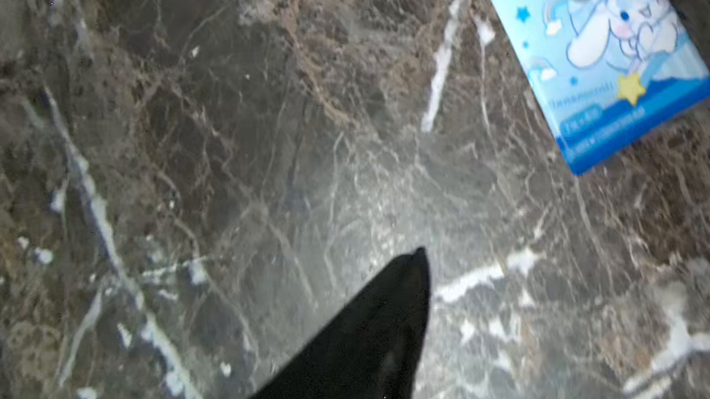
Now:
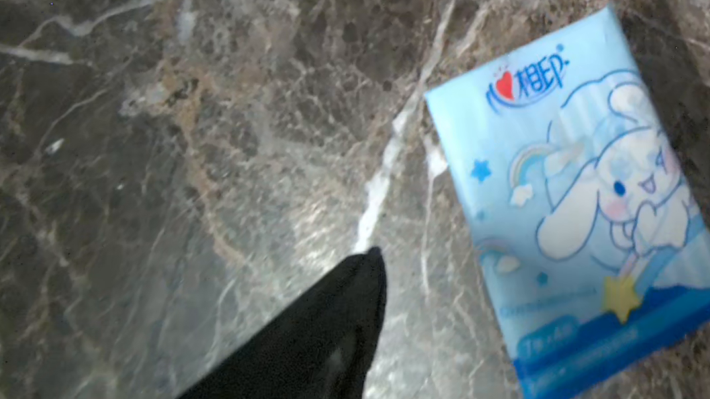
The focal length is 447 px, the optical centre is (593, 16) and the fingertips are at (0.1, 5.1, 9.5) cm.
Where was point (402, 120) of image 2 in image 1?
[456, 5]
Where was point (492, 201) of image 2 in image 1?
[533, 34]
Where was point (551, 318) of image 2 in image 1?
[582, 107]
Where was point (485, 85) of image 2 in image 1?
out of view
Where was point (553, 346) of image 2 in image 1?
[585, 125]
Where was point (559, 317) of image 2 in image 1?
[587, 105]
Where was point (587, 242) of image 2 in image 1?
[604, 54]
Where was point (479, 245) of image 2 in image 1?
[526, 64]
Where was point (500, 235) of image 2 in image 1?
[541, 56]
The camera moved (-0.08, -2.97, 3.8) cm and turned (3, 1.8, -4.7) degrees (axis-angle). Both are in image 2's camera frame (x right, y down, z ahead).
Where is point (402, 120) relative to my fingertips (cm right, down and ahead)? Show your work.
Same point in image 1: (456, 5)
Lens distortion: small
Without the rotation = (456, 5) rotated by (-3, -1.8, 4.7) degrees = (441, 17)
Shift in y = 17 - 120 = -103 px
Pixels from centre = 17 - 16 = 1 px
Depth = (focal length × move down - pixels from centre × move ahead) / shift = (447 × (-2.97) - 1 × 3.8) / (-103) = (-1327.59 - 3.8) / (-103) = -1331.39 / (-103) = 12.9 cm
Right of the camera ≈ -5.5 cm
Down from the camera ≈ 2.8 cm
Offset = (right, down, depth) - fingertips = (-5.5, 2.8, 12.9) - (0.1, 5.1, 9.5) = (-5.6, -2.3, 3.4) cm
If I closed now, would that point be between the fingertips? no
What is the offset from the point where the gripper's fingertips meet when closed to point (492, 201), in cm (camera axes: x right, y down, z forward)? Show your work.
Same point in image 1: (533, 34)
Lens distortion: small
Without the rotation = (533, 34) rotated by (-3, -1.8, 4.7) degrees = (516, 52)
Shift in y = 52 - 201 = -149 px
Pixels from centre = 52 - 16 = 36 px
Depth = (focal length × move down - pixels from centre × move ahead) / shift = (447 × (-2.97) - 36 × 3.8) / (-149) = (-1327.59 - 136.8) / (-149) = -1464.39 / (-149) = 9.8 cm
Right of the camera ≈ -2.2 cm
Down from the camera ≈ 3.8 cm
Offset = (right, down, depth) - fingertips = (-2.2, 3.8, 9.8) - (0.1, 5.1, 9.5) = (-2.3, -1.3, 0.3) cm
If I closed now, would that point be between the fingertips? maybe
